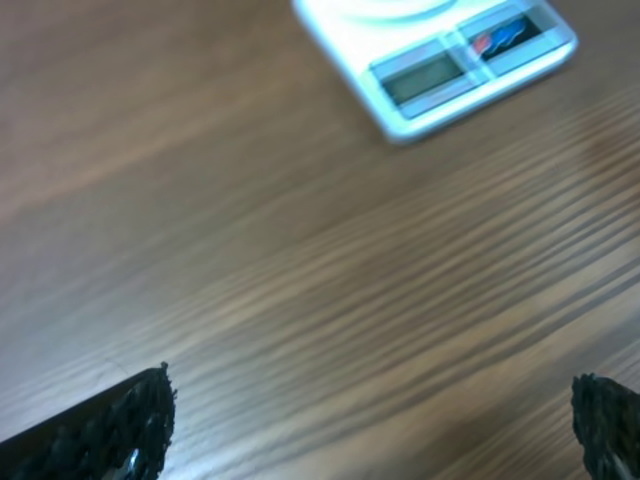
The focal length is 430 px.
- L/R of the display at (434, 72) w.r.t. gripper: Right
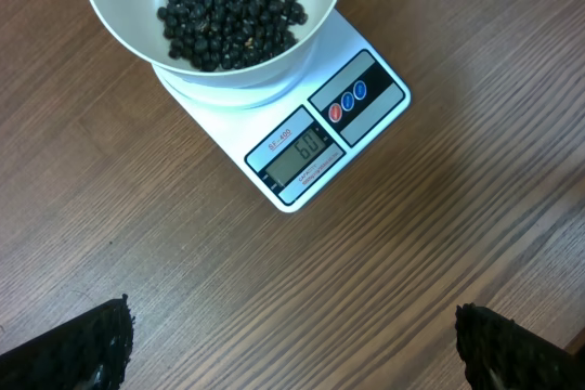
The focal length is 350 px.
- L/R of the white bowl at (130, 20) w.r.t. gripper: Left
